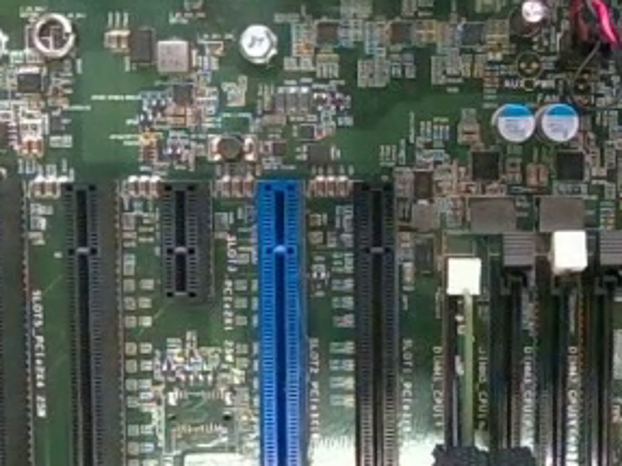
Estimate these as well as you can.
**How far away does the spot at pixel 150,358 sit from the point where this was shot?**
roughly 0.201m

**how far away is the spot at pixel 76,423 from the spot at pixel 516,289**
roughly 0.101m

**What's the distance from my viewpoint to the spot at pixel 532,57?**
roughly 0.184m

**Camera distance of the spot at pixel 96,311?**
roughly 0.197m

**How far does the camera sit from the spot at pixel 76,423?**
roughly 0.199m

**Find the distance between the spot at pixel 516,289 and the camera.**
roughly 0.186m

**How far into the scene is the spot at pixel 63,7, counting from the camera?**
roughly 0.197m

**Can you measure the spot at pixel 564,29 to the spot at pixel 96,311?**
roughly 0.120m

